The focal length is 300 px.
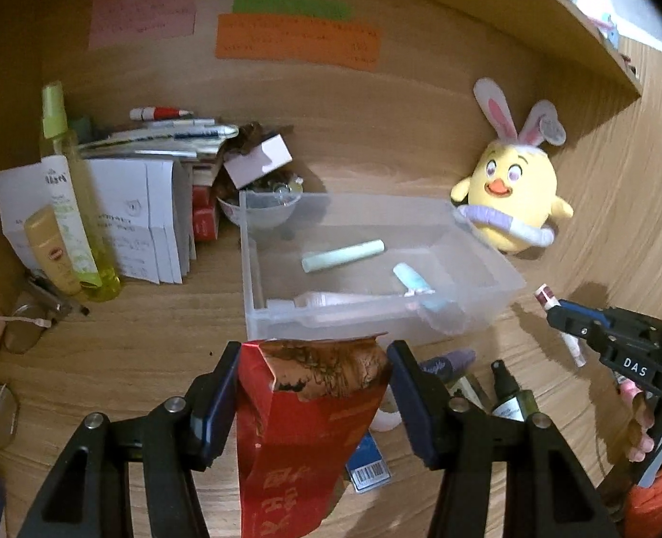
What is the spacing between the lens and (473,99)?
0.379 meters

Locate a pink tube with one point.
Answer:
(331, 299)

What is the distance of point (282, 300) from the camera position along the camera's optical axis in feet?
0.926

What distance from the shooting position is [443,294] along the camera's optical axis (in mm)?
214

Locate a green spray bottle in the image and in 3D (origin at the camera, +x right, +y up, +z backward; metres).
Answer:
(511, 402), at (0.147, -0.106, -0.186)

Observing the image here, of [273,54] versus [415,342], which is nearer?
[415,342]

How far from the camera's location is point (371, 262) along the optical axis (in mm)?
351

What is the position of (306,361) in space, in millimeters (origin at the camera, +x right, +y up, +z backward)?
(-8, -30, -91)

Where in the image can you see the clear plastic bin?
[486,293]

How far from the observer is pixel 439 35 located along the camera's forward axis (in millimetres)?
302

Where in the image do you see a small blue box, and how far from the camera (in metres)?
(369, 465), 0.168 metres

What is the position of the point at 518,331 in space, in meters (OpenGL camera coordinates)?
(0.228, -0.075, -0.299)

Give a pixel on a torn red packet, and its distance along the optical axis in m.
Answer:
[304,442], 0.091 m

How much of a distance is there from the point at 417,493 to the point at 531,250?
463mm

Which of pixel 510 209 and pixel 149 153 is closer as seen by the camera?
pixel 149 153

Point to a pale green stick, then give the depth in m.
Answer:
(341,253), 0.328 m

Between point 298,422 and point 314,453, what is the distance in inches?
0.88

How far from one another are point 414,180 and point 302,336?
361 millimetres

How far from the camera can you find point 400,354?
0.102m

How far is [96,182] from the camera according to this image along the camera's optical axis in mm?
191

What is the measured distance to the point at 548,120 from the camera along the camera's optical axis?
1.122 feet

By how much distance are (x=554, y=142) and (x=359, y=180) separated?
34.0 centimetres

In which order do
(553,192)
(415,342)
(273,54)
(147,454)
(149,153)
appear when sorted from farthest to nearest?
(553,192)
(273,54)
(415,342)
(149,153)
(147,454)
